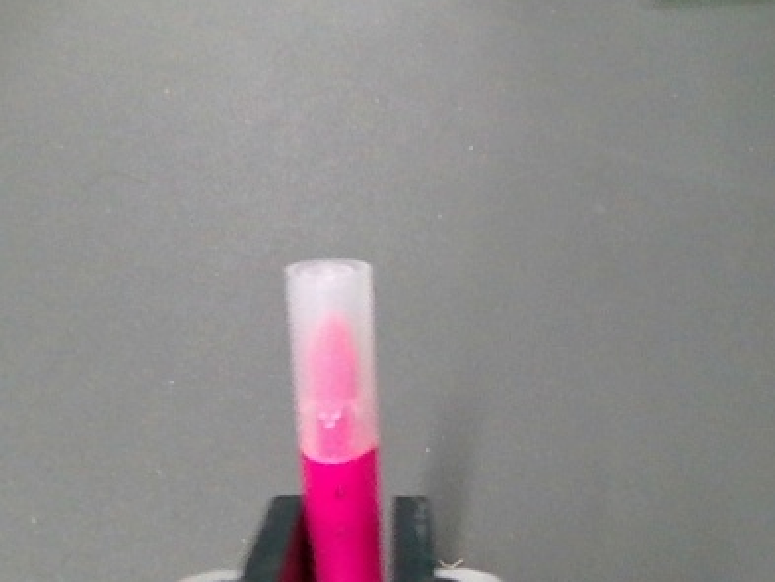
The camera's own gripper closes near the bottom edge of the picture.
Input: Identify whether the end effector should move up or down in the wrist image to point at the pink marker located at [330, 292].
Output: Up
